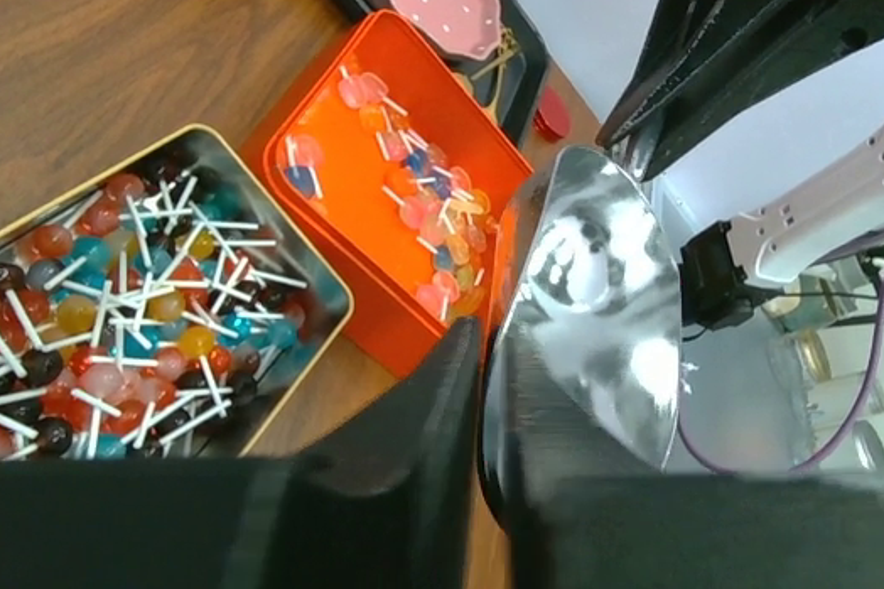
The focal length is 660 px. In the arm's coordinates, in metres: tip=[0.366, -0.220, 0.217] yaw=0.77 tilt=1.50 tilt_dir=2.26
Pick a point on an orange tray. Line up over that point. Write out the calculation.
Orange tray: pixel (400, 331)
Where the gripper would land: (100, 485)
Offset right in the image: about 0.114 m
Offset up in the image: about 0.099 m
Image right, in the arm's axes = (cos(yaw), sin(yaw)) = (cos(0.77), sin(0.77)) = (0.718, 0.696)
Image up, in the arm's axes = (-sin(yaw), cos(yaw)) = (-0.696, 0.718)
Move = offset right * image right + offset up * image up = 0.114 * (0.718, 0.696) + 0.099 * (-0.696, 0.718) = (0.013, 0.150) m
Target = tip + move = (0.366, -0.220) + (0.013, 0.150) = (0.379, -0.070) m
Length of the move = sqrt(0.013^2 + 0.150^2) = 0.151 m
Lined up to begin with (within 0.02 m)? 0.151 >= 0.02, so no
